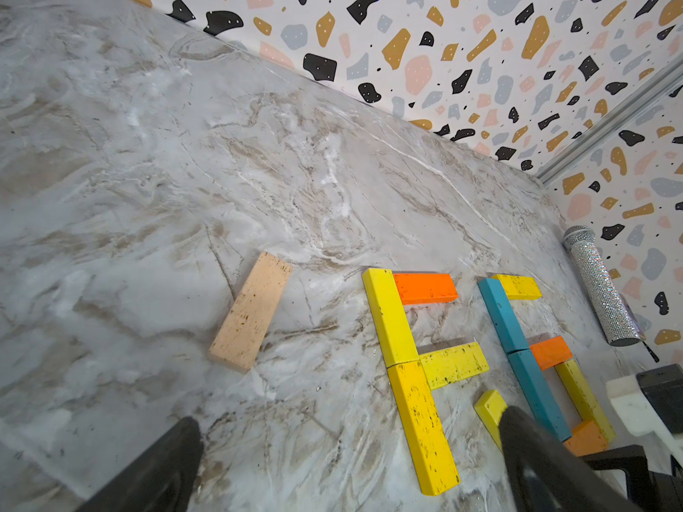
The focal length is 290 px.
**Question:** I'd like to know which is nearer the camera: the short yellow top plank located at column 518, row 286 or the beige plank located at column 251, row 310.
**Answer:** The beige plank.

**Question:** how far away is pixel column 479, row 303 from the camera in this shot
**Answer:** 36.8 centimeters.

**Question:** From the yellow side plank located at column 585, row 399, how far is the beige plank located at column 251, row 310?
**Answer:** 40.9 centimeters.

**Question:** Estimate the real-world distance between pixel column 278, row 32 and the short yellow top plank located at column 518, row 286.
**Answer:** 48.4 centimeters.

**Question:** Is it the case that pixel column 83, row 53 is closer to the camera than the orange crossbar located at column 550, row 352? Return a boolean.
**Answer:** True

